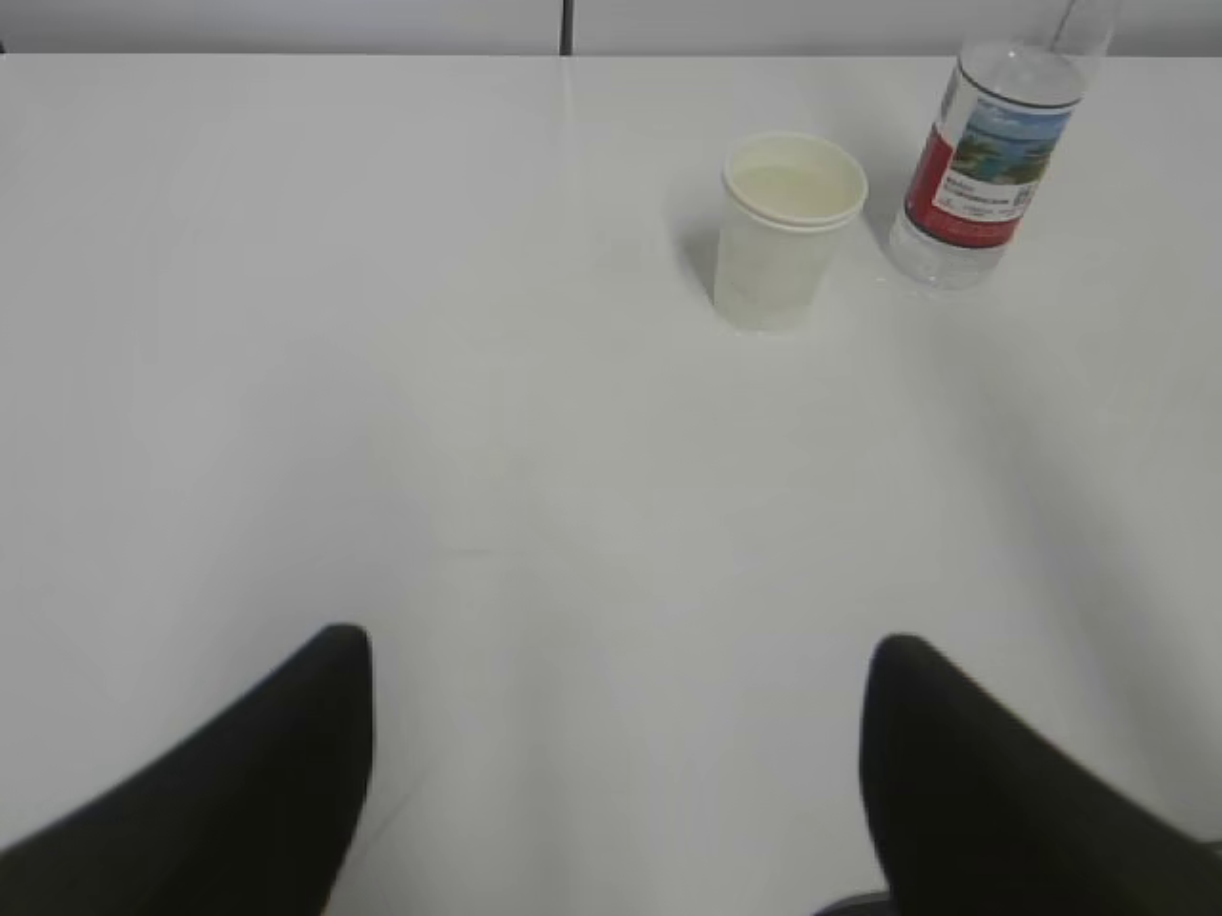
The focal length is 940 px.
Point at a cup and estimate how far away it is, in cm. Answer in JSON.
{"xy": [785, 228], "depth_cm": 44.3}
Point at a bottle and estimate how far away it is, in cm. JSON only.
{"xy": [988, 170], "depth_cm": 47.7}
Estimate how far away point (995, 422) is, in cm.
47.4
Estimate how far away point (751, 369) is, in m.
0.49
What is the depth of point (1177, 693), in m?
0.38
